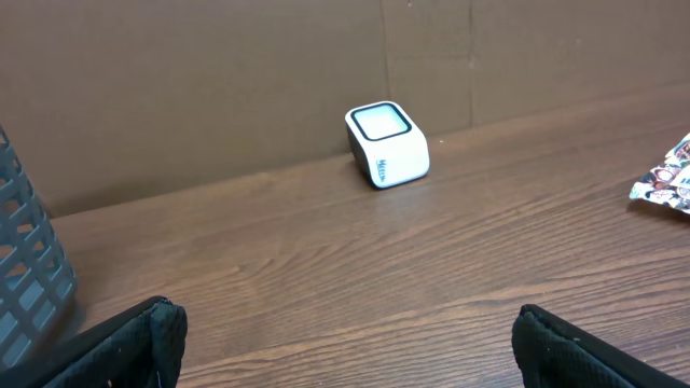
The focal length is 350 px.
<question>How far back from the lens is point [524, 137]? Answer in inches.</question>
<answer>roughly 22.2 inches</answer>
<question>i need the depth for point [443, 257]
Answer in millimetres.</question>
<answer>roughly 356 millimetres</answer>
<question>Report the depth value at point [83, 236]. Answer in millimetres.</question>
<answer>roughly 521 millimetres</answer>
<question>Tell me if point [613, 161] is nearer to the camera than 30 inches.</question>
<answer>yes</answer>
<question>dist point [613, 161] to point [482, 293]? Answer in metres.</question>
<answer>roughly 0.308 metres</answer>
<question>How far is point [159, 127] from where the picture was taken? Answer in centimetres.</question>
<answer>roughly 58.2 centimetres</answer>
